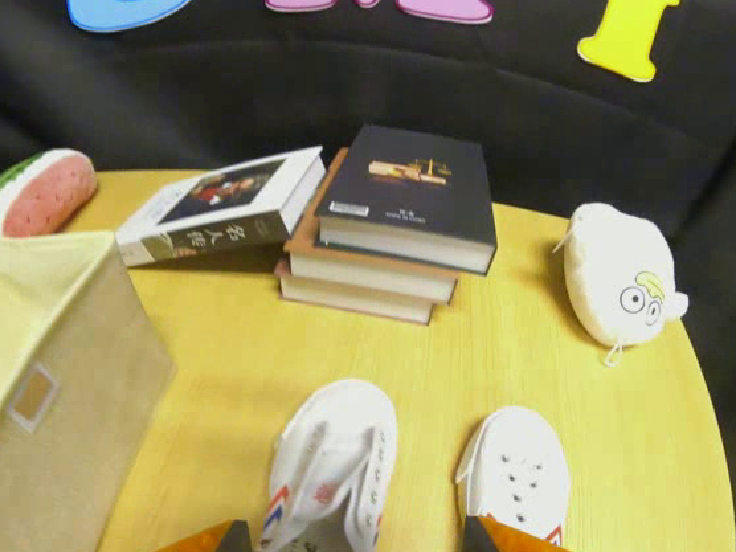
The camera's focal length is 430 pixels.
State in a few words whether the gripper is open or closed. The gripper is open.
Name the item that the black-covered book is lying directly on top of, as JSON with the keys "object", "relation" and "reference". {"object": "black-covered book", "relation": "on", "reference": "orange-brown book"}
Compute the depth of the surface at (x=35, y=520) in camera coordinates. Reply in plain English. The distance between the camera and the surface at (x=35, y=520) comes out to 16.5 cm.
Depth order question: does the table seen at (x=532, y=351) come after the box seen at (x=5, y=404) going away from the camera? Yes
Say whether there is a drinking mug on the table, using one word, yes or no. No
